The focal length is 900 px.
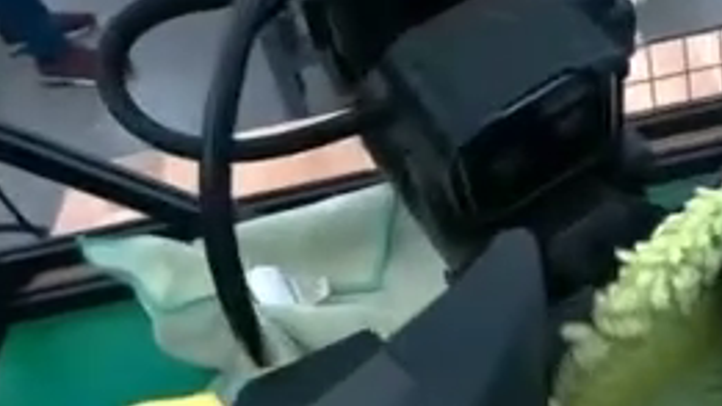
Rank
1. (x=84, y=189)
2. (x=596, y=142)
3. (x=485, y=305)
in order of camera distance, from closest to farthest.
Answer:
1. (x=485, y=305)
2. (x=596, y=142)
3. (x=84, y=189)

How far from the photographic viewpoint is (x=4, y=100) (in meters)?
2.775

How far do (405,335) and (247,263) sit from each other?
63.5cm

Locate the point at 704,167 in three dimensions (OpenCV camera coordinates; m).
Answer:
(0.282, -0.029, 0.703)

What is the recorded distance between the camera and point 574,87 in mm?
207

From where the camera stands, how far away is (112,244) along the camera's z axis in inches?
26.59

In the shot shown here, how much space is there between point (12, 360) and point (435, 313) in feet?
2.432

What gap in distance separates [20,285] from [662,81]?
571 millimetres

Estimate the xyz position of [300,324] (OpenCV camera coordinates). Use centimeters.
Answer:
(-3.7, 8.3, 65.1)

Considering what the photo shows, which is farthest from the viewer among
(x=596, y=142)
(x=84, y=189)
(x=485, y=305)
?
(x=84, y=189)

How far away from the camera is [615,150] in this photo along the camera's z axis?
0.742 feet

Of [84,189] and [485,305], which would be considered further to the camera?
[84,189]

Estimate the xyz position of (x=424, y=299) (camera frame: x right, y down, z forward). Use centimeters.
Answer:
(4.9, 6.9, 66.1)

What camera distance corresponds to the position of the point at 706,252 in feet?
0.326

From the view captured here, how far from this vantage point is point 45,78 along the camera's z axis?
2.816 m

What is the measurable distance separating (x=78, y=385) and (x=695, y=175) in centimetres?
50.0

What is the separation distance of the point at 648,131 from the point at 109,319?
0.464 m

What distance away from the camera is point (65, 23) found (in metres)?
2.868

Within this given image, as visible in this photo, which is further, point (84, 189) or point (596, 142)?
point (84, 189)

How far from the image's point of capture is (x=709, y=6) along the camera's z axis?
227.2 centimetres

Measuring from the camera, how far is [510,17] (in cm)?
21.7

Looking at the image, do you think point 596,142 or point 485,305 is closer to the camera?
point 485,305

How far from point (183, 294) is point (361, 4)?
16.55 inches
